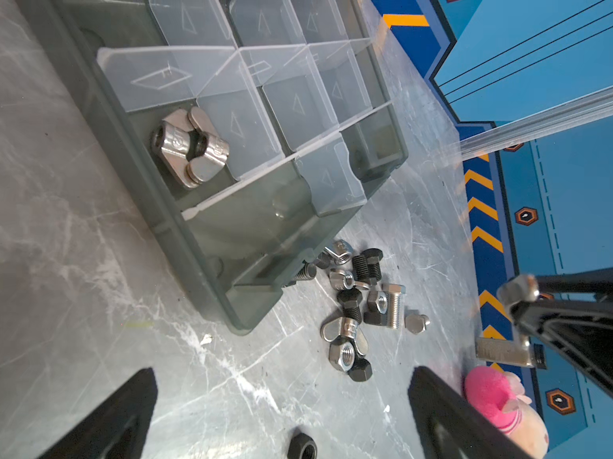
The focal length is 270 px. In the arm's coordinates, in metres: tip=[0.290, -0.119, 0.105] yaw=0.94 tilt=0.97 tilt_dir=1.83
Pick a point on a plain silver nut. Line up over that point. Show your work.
Plain silver nut: at (342, 348)
Where the gripper would land: (176, 350)
Offset right in the image ≈ 0.150 m
Offset up in the image ≈ -0.014 m
Image right, in the arm's axes = (cos(yaw), sin(yaw)) = (cos(0.94), sin(0.94)) = (0.590, 0.808)
Image up, in the arm's axes = (-sin(yaw), cos(yaw)) = (-0.808, 0.590)
Move = offset right * image right + offset up * image up = 0.150 * (0.590, 0.808) + (-0.014) * (-0.808, 0.590) = (0.100, 0.113) m
Goal = tip + move = (0.290, -0.119) + (0.100, 0.113) = (0.390, -0.006) m
Distance to move = sqrt(0.100^2 + 0.113^2) = 0.151 m
Lined up before moving (within 0.02 m)? 0.151 >= 0.02, so no
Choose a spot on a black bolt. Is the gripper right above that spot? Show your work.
Black bolt: at (374, 255)
Where the gripper would land: (176, 350)
Offset right in the image ≈ 0.209 m
Offset up in the image ≈ 0.073 m
Image right, in the arm's axes = (cos(yaw), sin(yaw)) = (cos(0.94), sin(0.94)) = (0.590, 0.808)
Image up, in the arm's axes = (-sin(yaw), cos(yaw)) = (-0.808, 0.590)
Move = offset right * image right + offset up * image up = 0.209 * (0.590, 0.808) + 0.073 * (-0.808, 0.590) = (0.064, 0.212) m
Goal = tip + move = (0.290, -0.119) + (0.064, 0.212) = (0.354, 0.093) m
Distance to move = sqrt(0.064^2 + 0.212^2) = 0.221 m
Lined up (within 0.02 m)? 0.221 >= 0.02, so no
